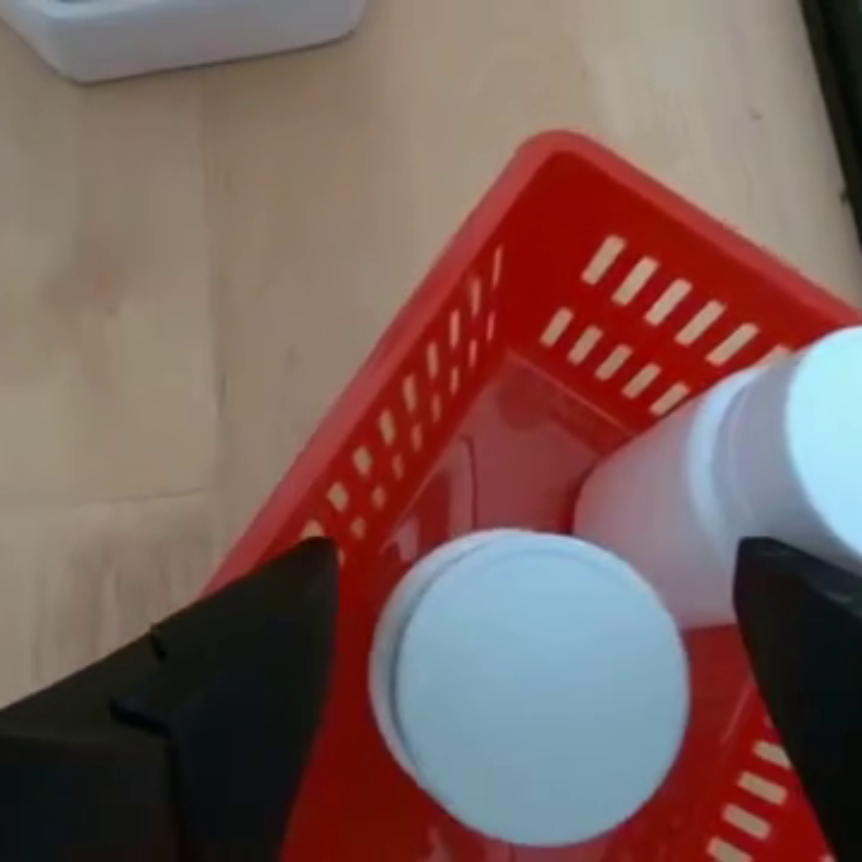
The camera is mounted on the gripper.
From the camera's point of view, does the red basket seen at (x=504, y=360) need to move closer or farther to get to the upright bottle seen at (x=532, y=683)?
[a] closer
[b] farther
Answer: [a] closer
Determine whether the upright bottle seen at (x=532, y=683) is down or up from the red basket seen at (x=504, y=360) in the image.
[a] down
[b] up
Answer: [a] down
